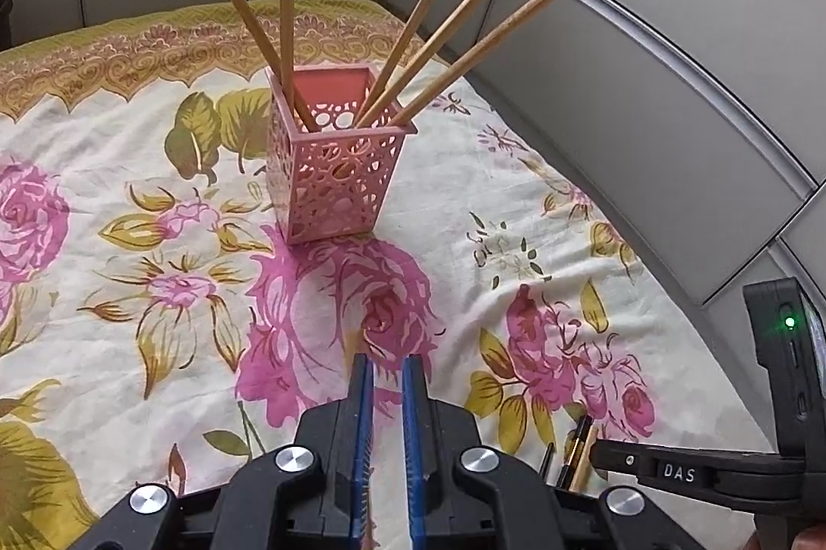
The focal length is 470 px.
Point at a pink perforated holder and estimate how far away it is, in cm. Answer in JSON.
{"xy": [329, 177], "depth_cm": 28.5}
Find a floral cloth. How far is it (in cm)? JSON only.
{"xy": [102, 315], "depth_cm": 25.6}
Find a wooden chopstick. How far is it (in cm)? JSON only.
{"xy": [427, 95], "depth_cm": 26.2}
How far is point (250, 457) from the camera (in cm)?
23.0
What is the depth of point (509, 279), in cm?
35.1
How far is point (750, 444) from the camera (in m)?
0.292
